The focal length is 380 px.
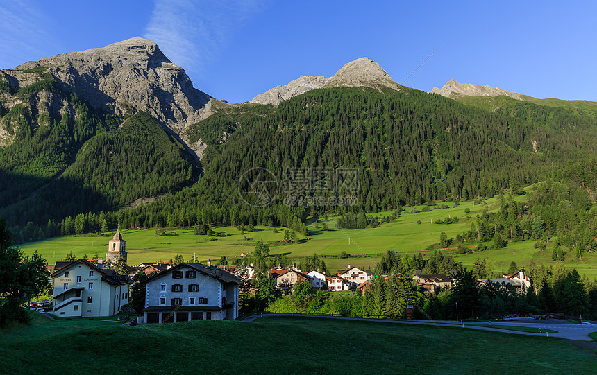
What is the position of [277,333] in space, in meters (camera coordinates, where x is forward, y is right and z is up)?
(37.47, -2.10, -14.47)

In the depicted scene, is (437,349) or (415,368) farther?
(437,349)

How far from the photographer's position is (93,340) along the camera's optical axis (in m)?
25.4

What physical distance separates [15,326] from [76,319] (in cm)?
3476

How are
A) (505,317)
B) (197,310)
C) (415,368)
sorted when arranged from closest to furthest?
(415,368) < (197,310) < (505,317)

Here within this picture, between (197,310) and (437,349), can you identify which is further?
(197,310)

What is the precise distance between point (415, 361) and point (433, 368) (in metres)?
2.37

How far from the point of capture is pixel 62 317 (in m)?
63.9

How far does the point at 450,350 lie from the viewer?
37156 mm

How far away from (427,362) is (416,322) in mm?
25778

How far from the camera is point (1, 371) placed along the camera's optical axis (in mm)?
17703

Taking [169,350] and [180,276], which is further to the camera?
[180,276]

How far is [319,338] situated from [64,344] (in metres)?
22.3

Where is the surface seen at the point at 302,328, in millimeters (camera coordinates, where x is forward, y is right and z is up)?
(40719, 412, -15275)

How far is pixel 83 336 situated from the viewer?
25906mm

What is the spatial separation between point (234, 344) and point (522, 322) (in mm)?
51358

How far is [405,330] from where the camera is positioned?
156 ft

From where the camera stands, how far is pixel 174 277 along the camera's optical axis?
201 ft

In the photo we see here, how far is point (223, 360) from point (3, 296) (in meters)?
21.6

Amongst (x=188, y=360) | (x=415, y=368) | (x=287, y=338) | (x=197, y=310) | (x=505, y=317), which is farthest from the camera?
(x=505, y=317)

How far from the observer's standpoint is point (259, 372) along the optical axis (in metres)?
24.2

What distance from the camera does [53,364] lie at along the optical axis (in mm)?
20422

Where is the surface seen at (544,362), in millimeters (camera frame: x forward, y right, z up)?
(31156, 20311, -14495)
